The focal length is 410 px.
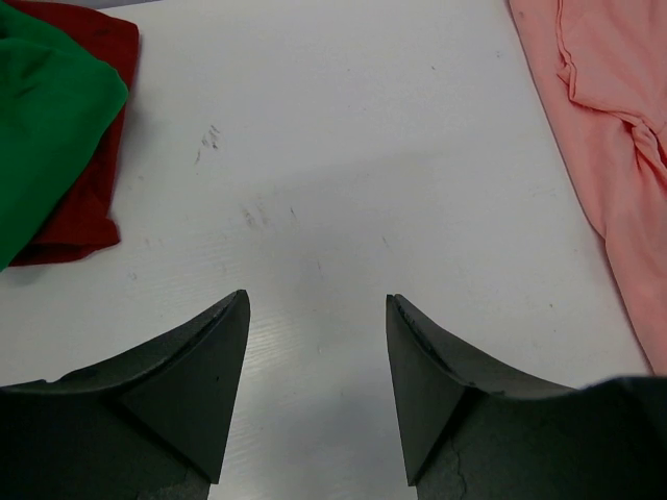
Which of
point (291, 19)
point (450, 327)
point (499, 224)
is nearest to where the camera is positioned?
point (450, 327)

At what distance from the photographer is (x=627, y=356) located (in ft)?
1.187

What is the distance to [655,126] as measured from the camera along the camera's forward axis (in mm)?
432

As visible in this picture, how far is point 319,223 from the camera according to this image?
36.4cm

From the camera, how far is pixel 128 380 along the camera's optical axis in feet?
0.230

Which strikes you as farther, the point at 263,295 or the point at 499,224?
the point at 499,224

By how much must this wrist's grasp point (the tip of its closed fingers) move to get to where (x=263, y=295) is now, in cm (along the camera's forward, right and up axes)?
(19.0, -5.1, -1.8)

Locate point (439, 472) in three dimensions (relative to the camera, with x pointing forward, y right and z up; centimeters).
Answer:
(7.9, 2.1, -4.3)

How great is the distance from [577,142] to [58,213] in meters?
0.477

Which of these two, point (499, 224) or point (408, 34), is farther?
point (408, 34)

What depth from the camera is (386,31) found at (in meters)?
0.437

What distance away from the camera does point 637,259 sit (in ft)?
1.263

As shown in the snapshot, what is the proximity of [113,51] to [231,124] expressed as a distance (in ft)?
0.401

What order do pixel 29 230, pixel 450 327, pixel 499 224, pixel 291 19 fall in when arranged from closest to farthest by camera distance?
pixel 29 230, pixel 450 327, pixel 499 224, pixel 291 19

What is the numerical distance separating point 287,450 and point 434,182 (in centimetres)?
26.7

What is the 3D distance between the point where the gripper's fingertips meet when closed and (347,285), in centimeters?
20.2

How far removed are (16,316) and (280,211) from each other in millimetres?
223

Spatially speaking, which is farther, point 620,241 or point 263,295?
point 620,241

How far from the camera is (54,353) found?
1.011ft

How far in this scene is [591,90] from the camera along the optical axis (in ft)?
1.391

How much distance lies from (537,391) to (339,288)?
0.285 m

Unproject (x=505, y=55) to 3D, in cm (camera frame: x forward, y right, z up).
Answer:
(44.7, 19.3, 21.8)

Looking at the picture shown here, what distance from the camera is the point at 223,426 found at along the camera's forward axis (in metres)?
0.118

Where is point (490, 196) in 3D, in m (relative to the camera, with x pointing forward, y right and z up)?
(0.393, 0.153, 0.054)

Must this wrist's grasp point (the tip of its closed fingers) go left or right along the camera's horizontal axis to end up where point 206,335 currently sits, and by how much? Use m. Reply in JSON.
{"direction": "left", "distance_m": 0.025}

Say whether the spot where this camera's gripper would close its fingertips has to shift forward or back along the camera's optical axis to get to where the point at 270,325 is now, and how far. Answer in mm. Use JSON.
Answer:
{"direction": "forward", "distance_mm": 184}

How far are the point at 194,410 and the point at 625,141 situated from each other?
49.1cm
